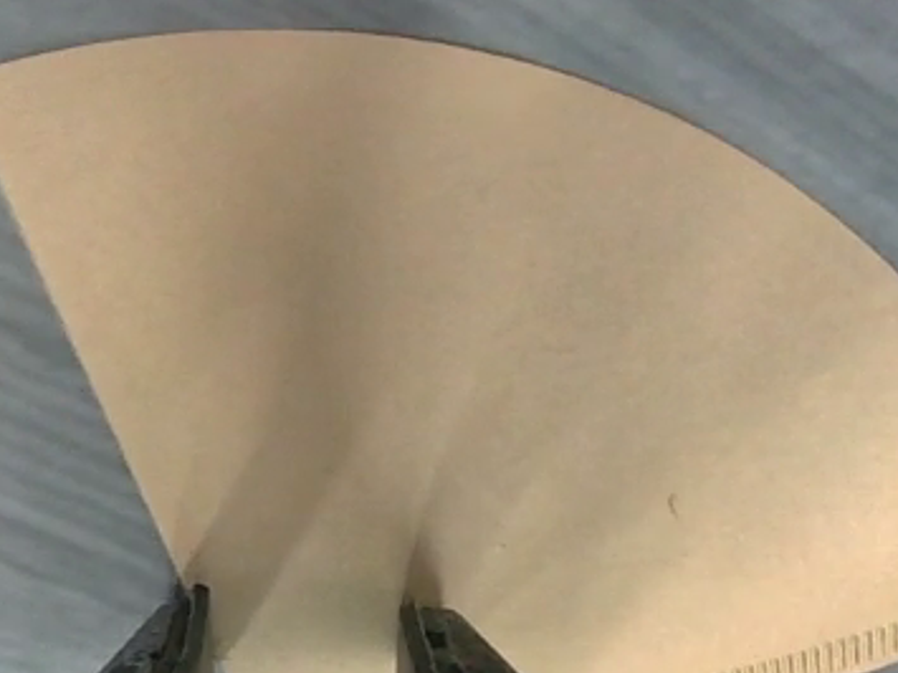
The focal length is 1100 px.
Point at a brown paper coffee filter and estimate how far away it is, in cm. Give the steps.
Position in the image: (517, 373)
Edges: (126, 459), (861, 240)
Apparent size = √((861 − 126)² + (459 − 240)²) = 767 px
Real size ≈ 9.3 cm
Distance = focal length × real size ÷ apparent size = 1100 × 9.3 ÷ 767 = 13.3 cm
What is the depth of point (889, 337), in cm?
13.4
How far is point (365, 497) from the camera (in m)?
0.142
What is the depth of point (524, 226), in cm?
12.5
